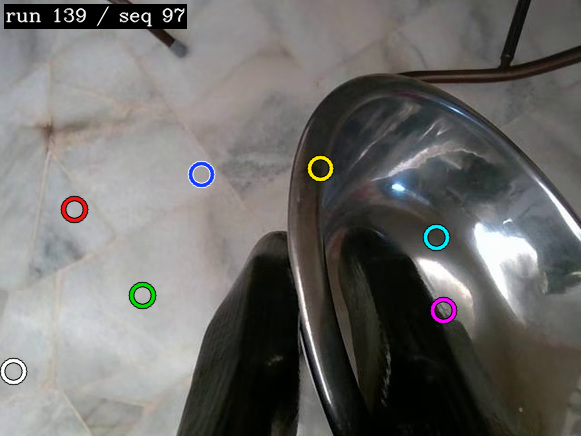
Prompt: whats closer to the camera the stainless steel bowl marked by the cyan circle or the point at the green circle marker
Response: The stainless steel bowl marked by the cyan circle

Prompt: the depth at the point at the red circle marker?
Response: 71.6 centimetres

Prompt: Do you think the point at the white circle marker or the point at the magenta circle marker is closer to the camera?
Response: The point at the magenta circle marker

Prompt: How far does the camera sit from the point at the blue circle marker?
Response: 71.5 centimetres

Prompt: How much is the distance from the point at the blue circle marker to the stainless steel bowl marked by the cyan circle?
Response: 60.5 centimetres

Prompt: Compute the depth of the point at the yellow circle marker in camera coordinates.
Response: 8.6 centimetres

